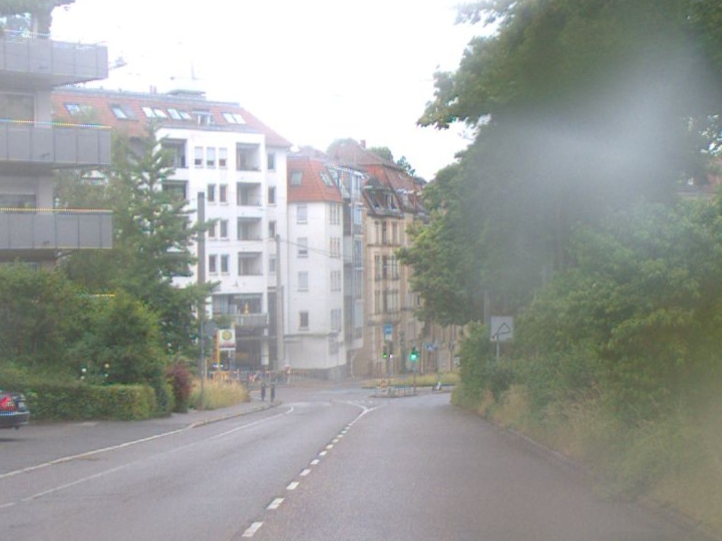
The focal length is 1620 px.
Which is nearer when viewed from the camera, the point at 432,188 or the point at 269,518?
the point at 269,518

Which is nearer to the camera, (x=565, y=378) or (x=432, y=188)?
(x=565, y=378)

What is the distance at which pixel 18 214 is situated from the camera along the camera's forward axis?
192 feet

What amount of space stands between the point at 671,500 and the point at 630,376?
6.17 meters

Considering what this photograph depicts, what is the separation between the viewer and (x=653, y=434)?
65.5ft

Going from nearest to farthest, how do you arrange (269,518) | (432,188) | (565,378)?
(269,518)
(565,378)
(432,188)

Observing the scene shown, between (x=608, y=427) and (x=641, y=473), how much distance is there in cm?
850

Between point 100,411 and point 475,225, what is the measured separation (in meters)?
13.1

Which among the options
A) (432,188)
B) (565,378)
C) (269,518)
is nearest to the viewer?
(269,518)

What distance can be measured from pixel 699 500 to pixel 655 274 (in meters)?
6.13

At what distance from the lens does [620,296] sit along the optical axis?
22.6 metres

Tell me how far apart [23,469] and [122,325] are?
25.1m

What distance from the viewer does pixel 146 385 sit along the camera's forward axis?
52.1 meters

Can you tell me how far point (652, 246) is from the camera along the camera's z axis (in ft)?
75.1

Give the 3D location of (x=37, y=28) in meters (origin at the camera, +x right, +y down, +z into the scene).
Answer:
(-11.24, -8.00, 57.56)

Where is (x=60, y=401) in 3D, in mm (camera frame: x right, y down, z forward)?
(-9299, 3892, 50551)

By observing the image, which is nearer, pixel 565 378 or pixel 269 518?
pixel 269 518

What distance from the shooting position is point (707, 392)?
2262 cm

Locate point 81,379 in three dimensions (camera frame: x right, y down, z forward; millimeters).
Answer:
(-8770, 3281, 51307)

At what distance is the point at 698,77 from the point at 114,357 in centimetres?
3699

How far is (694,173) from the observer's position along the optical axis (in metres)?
28.7

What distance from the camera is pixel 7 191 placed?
56.7 metres

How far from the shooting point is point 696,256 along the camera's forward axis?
22.5 meters
